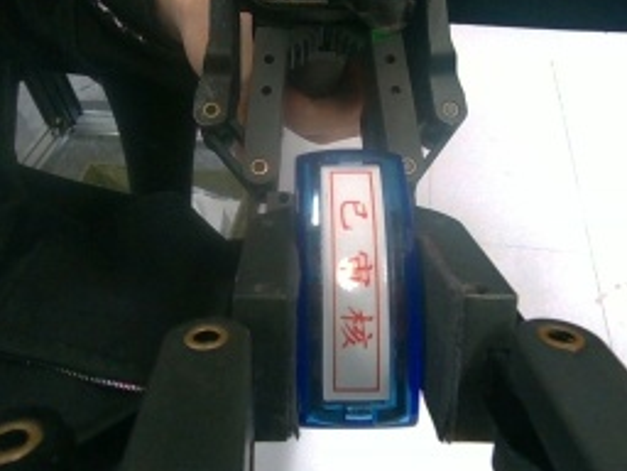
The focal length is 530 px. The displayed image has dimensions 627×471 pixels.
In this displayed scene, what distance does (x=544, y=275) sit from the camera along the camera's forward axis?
300mm

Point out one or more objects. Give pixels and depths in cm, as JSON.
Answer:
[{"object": "stamp", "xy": [358, 298], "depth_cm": 9.6}]

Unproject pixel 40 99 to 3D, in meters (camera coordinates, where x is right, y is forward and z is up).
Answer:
(-0.780, 1.487, 0.388)

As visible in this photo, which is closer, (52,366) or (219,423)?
(219,423)

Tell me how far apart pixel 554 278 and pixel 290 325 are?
25.7 centimetres

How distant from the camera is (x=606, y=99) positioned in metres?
0.39

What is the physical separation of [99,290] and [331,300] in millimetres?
285

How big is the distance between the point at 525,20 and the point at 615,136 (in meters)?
0.19

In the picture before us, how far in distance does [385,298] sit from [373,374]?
13 mm

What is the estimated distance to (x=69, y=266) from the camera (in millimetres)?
355

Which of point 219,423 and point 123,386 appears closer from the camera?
point 219,423

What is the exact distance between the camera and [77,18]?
299 mm

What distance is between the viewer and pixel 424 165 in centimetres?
15.3

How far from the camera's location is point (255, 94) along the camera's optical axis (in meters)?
0.15

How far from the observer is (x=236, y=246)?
382 mm

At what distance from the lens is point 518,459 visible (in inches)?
2.94

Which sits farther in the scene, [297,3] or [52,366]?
[52,366]

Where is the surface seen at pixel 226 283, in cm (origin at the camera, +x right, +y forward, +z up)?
(-5.8, 35.3, -3.1)
